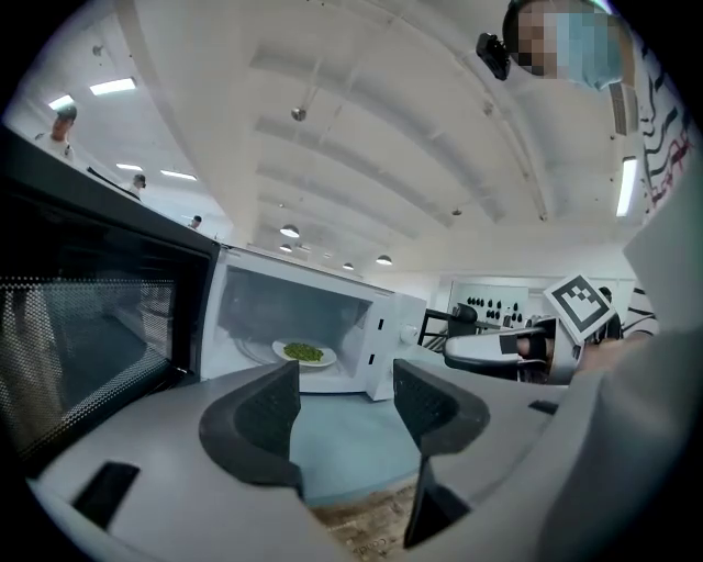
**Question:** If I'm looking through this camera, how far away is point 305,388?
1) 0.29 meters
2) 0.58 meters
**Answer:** 1) 0.29 meters

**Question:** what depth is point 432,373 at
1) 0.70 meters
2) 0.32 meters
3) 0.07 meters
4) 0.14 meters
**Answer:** 3) 0.07 meters

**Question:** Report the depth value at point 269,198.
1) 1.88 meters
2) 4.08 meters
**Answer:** 2) 4.08 meters

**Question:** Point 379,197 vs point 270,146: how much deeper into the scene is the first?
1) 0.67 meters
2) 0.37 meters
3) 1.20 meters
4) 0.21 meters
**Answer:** 3) 1.20 meters

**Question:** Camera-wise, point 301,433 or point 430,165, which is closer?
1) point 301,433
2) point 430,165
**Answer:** 1) point 301,433

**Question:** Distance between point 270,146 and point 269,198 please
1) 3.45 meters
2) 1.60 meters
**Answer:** 2) 1.60 meters

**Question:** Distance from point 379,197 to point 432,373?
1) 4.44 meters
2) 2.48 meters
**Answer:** 1) 4.44 meters

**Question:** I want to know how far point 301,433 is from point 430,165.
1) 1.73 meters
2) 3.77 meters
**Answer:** 2) 3.77 meters

